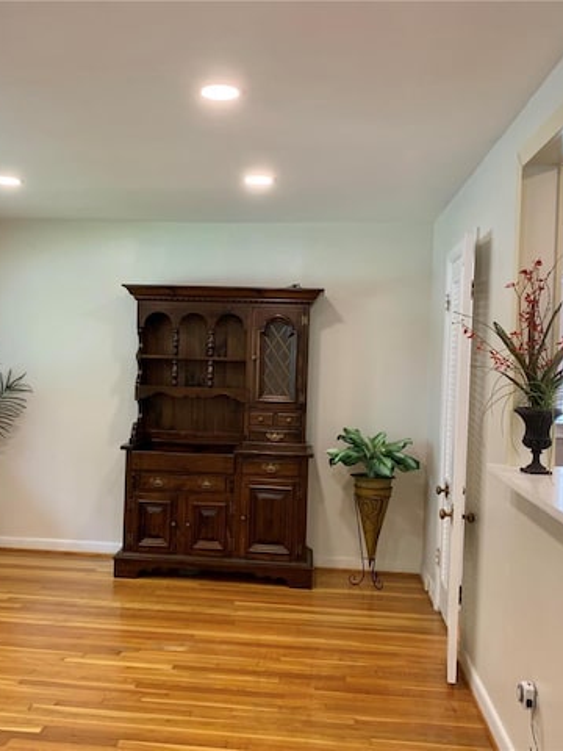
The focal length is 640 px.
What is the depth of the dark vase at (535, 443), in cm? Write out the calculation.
Opposite edges: (537, 406), (537, 475)
Physical size ≈ 23.0 cm
Apparent size = 475 - 406 = 69 px
Depth = focal length × physical size / apparent size = 640 × 23.0 / 69 = 213.3 cm
